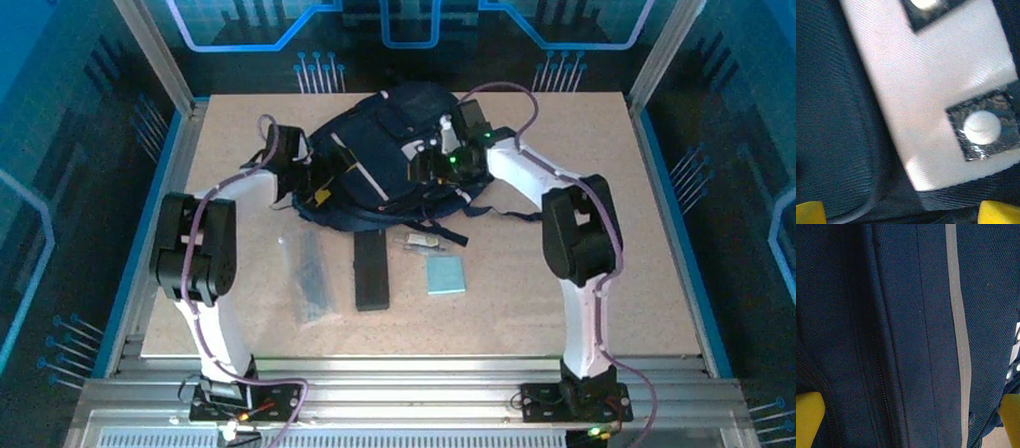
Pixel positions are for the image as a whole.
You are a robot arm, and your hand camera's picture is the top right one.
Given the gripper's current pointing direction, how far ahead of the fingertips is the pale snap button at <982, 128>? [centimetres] 0.9 centimetres.
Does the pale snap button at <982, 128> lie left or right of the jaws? Right.
